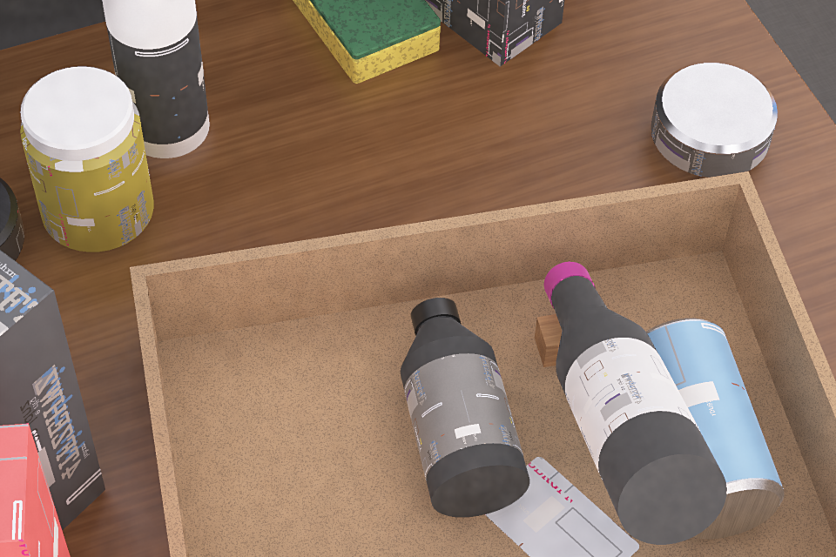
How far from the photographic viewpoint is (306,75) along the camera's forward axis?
4.151 ft

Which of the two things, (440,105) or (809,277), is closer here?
(809,277)

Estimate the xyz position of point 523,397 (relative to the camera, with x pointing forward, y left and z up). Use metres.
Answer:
(1.103, -0.067, -0.076)

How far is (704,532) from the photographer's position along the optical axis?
1.030m

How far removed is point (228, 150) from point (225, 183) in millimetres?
30

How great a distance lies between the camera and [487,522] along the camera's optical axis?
1050 mm

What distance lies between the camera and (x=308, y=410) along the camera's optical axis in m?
1.094

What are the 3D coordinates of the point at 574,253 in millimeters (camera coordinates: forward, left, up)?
(1141, -103, 16)

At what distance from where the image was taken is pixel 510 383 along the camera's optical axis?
110.9cm

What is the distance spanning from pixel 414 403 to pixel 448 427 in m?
0.035

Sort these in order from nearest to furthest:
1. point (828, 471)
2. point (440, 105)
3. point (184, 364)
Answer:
point (828, 471), point (184, 364), point (440, 105)

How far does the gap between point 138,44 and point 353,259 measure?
0.200 metres

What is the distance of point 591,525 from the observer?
104.9cm

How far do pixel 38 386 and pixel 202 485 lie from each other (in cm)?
16.4

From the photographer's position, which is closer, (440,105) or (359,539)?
(359,539)

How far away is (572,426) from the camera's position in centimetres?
109.1

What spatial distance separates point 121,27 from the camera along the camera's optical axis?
1.117 meters
